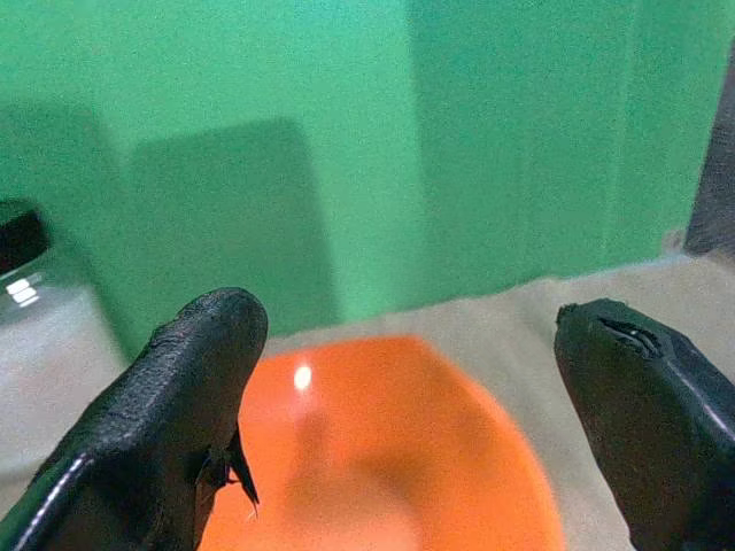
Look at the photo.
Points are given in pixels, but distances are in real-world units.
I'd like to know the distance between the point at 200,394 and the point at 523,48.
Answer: 36.2 centimeters
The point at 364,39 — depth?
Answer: 33.5 centimeters
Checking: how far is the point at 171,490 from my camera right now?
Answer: 6.3 centimeters
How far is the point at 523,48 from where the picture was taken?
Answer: 34.7 centimeters
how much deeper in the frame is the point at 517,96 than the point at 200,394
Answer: 29.3 centimeters
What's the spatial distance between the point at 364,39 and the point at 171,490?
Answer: 33.7 centimeters
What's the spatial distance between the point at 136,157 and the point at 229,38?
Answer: 11.4 centimeters
